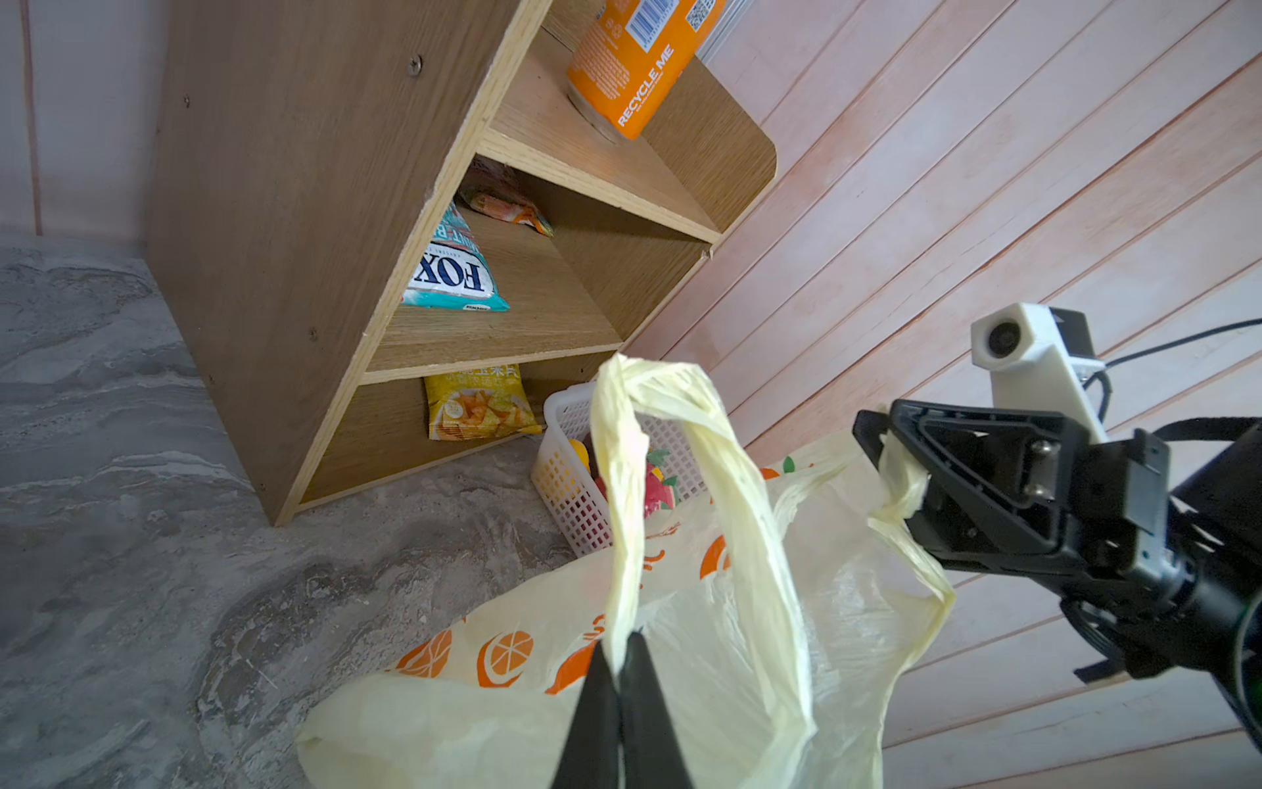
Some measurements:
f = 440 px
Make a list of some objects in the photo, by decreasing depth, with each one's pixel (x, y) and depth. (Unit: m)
1. yellow snack bag: [470, 404]; 0.482 m
2. white plastic basket: [568, 490]; 0.474 m
3. wooden shelf: [551, 315]; 0.437 m
4. wooden shelf: [381, 436]; 0.415 m
5. blue snack bag: [452, 273]; 0.319 m
6. orange can: [626, 64]; 0.288 m
7. wooden shelf: [536, 129]; 0.222 m

